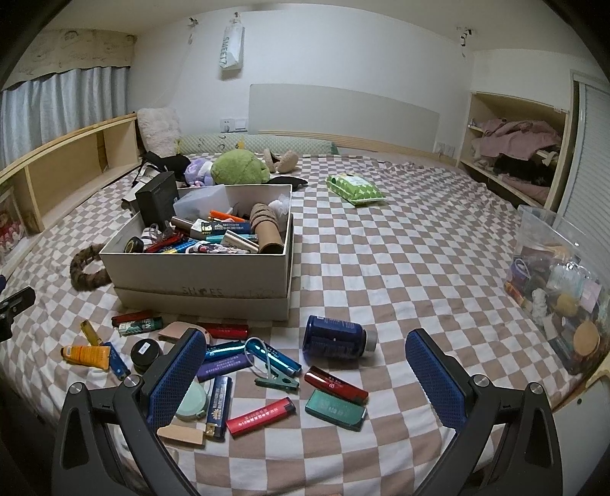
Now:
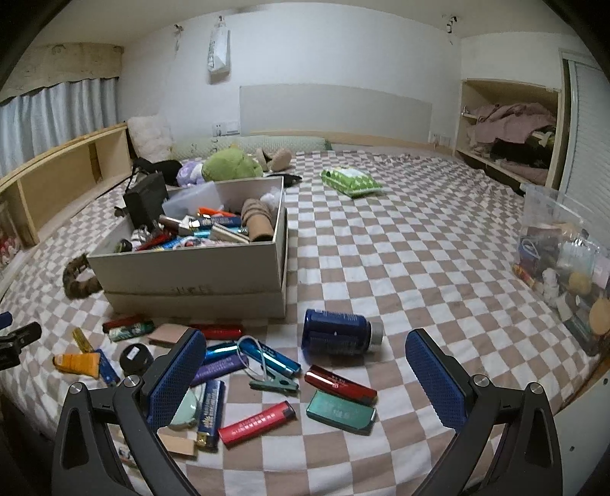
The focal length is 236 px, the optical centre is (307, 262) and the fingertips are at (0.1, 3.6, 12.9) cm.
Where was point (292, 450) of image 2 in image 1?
[292, 441]
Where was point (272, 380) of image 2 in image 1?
[275, 378]
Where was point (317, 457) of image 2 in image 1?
[313, 448]
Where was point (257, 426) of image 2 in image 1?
[261, 419]
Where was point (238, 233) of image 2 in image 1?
[248, 240]
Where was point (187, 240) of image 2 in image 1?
[199, 244]
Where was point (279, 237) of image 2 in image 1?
[287, 248]
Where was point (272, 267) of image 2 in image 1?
[280, 277]
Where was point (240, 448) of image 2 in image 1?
[245, 438]
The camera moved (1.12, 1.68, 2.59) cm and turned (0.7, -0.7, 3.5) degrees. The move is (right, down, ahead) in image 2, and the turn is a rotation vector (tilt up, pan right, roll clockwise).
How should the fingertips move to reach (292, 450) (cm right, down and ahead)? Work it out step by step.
Same point in image 1: (292, 441)
Lens distortion: too large to triangulate
Depth by eye ≈ 16.9 cm
Right of the camera ≈ -1.3 cm
Down from the camera ≈ 17.6 cm
Offset = (right, down, depth) - fingertips = (-1.3, 17.6, 16.9) - (0.1, 3.6, 12.9) = (-1.4, 14.0, 4.0) cm
Between the fingers? no
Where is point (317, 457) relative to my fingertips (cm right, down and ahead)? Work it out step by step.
Same point in image 1: (313, 448)
Lens distortion: too large to triangulate
Depth by eye ≈ 16.3 cm
Right of the camera ≈ 0.9 cm
Down from the camera ≈ 18.0 cm
Offset = (right, down, depth) - fingertips = (0.9, 18.0, 16.3) - (0.1, 3.6, 12.9) = (0.8, 14.4, 3.4) cm
Between the fingers? no
